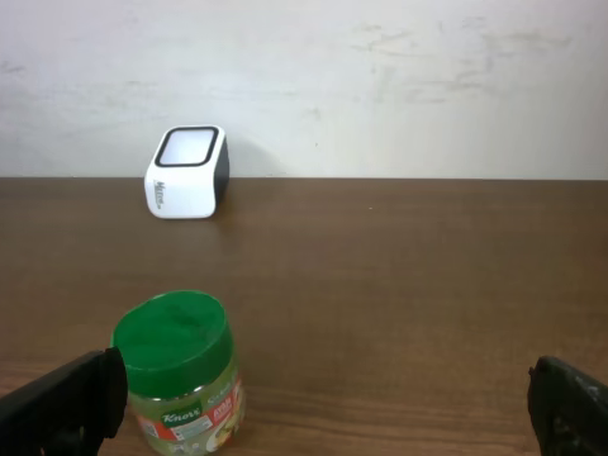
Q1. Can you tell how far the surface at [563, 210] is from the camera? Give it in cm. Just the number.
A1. 50.1

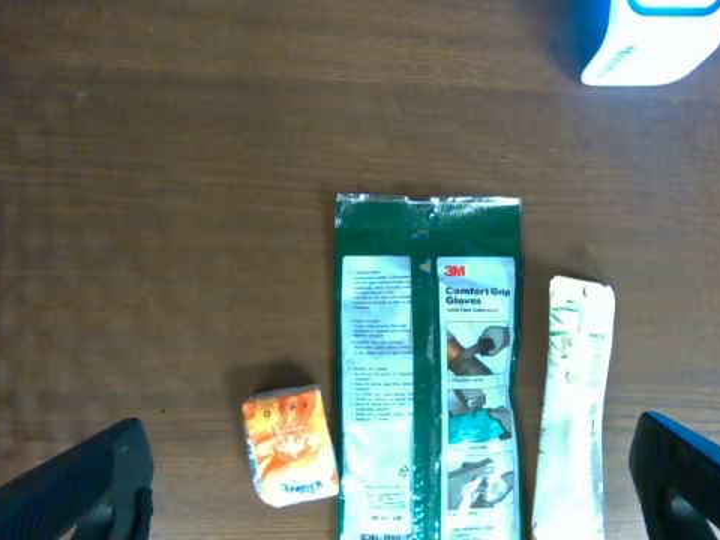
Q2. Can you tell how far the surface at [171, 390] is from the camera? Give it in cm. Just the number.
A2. 35.8

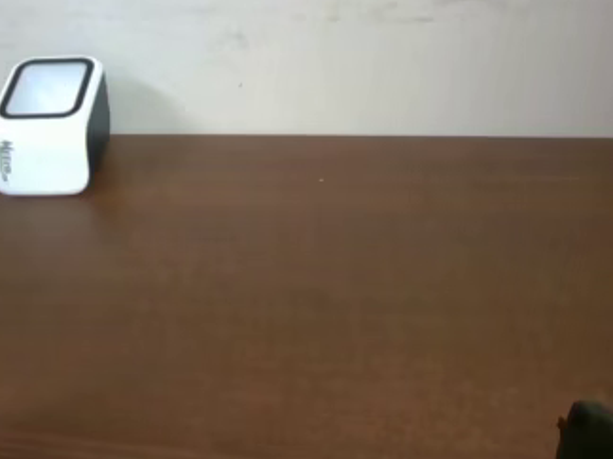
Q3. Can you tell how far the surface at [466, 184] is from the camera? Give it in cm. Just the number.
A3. 53.7

